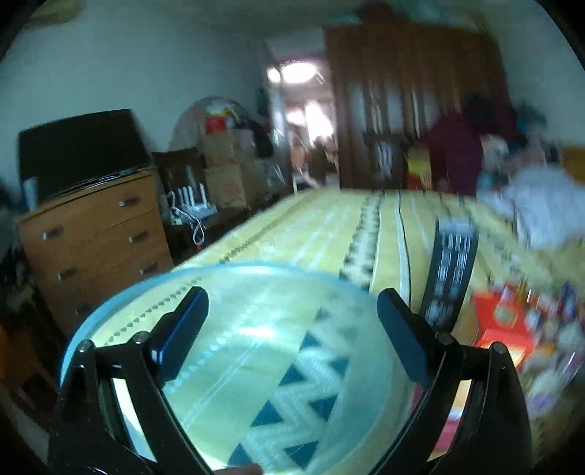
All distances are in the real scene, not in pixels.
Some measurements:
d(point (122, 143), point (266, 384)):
4.6 ft.
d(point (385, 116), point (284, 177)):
4.0 ft.
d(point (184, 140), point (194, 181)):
1.2 ft.
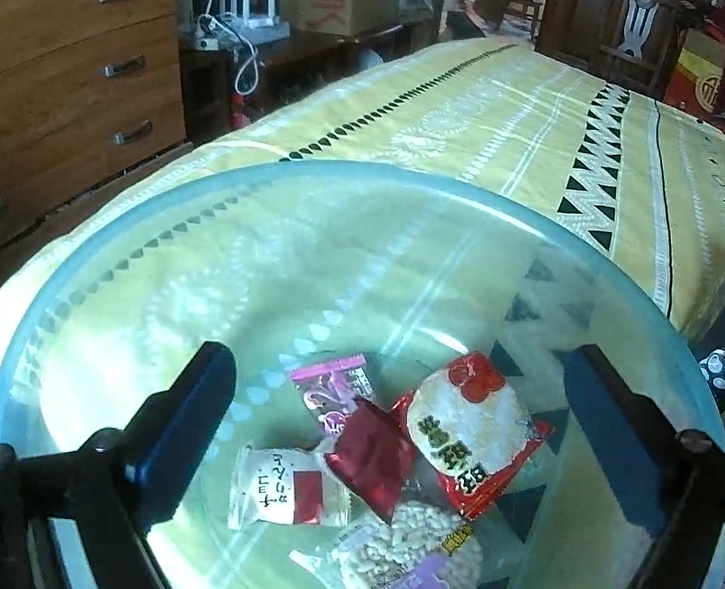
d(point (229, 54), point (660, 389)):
4.1 ft.
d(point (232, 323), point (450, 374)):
0.6 ft.
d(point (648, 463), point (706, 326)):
1.2 ft.
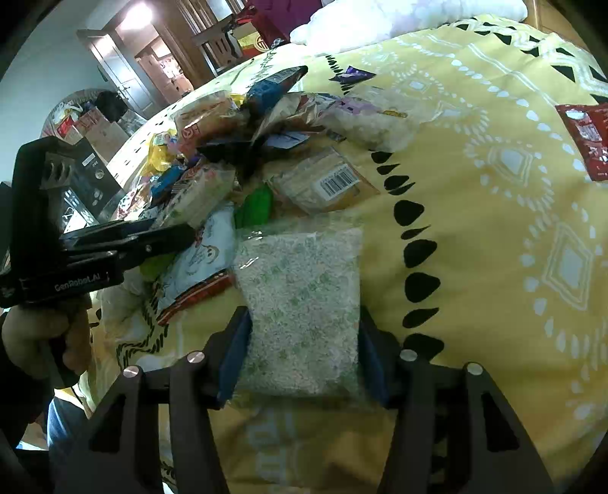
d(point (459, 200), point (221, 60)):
7.2 ft.
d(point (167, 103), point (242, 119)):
11.0 ft.
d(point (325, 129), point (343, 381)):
0.7 ft.
